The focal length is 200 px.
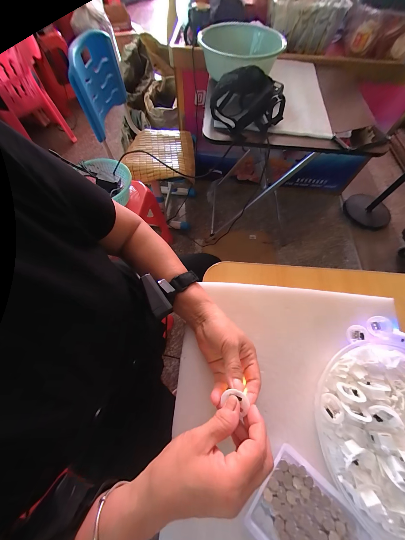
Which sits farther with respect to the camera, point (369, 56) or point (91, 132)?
point (91, 132)

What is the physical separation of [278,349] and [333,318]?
0.358 feet

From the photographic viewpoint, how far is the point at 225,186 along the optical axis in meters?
1.39

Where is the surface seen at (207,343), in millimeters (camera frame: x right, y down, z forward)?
(7, 108, 289)

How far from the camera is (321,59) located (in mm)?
857

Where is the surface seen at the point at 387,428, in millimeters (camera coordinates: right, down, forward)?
(241, 207, 256)

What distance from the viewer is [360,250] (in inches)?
50.83

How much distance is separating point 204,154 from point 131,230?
1.17m

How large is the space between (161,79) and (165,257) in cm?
188.2

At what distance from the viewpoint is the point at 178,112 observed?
1.21 metres

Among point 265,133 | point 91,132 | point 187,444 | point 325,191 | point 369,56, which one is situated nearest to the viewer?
point 187,444

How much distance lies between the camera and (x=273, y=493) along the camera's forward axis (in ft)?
0.78

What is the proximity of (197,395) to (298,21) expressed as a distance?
1318 millimetres

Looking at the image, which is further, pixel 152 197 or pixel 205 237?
pixel 205 237

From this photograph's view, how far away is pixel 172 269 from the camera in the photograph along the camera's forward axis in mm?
332

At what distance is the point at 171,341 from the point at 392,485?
869mm

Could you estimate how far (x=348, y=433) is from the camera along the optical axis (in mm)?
257

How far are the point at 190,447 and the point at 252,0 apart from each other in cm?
180.5

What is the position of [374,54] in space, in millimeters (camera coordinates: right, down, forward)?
(734, -919, 836)

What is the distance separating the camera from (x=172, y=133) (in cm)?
106.5

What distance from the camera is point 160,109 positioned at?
49.02 inches

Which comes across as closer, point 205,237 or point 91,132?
point 205,237

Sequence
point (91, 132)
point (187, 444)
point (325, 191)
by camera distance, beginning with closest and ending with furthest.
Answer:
point (187, 444), point (325, 191), point (91, 132)
